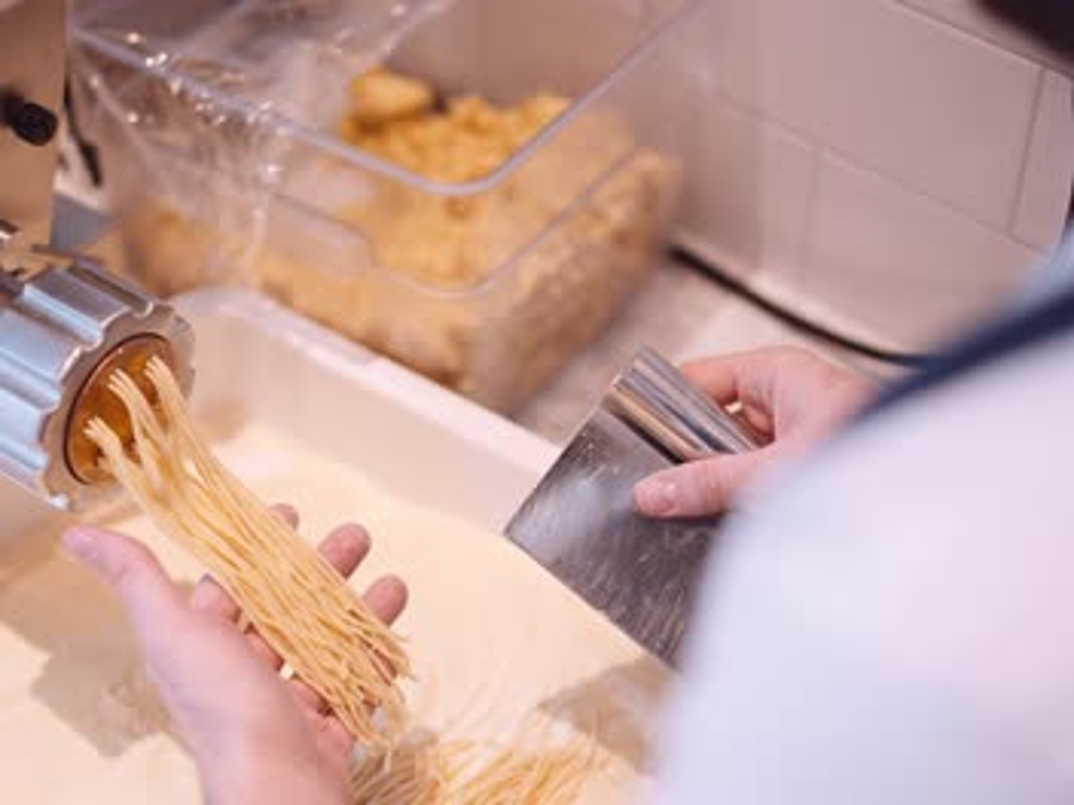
(1) What is the distance between the camera and the metal dough scraper, in m? No need to be exact.
Solution: 1.1 meters.
(2) Quick one: how much further out is the surface at [270, 163] than the scraper handle near [675, 413], in m? No need to be exact.
Solution: 0.2 meters.
(3) Give the 3D distance separating the surface at [797, 93] and the scraper handle near [675, 413]. (Unit: m) No need to be exact.
Solution: 0.3 meters.
(4) I'd like the distance from the camera to the surface at [13, 678]. (Unit: m) No need to be exact.
Solution: 1.2 meters.
(5) From this vantage point, how far off is the surface at [797, 93], in m? No need to be exact.
Solution: 1.3 meters.
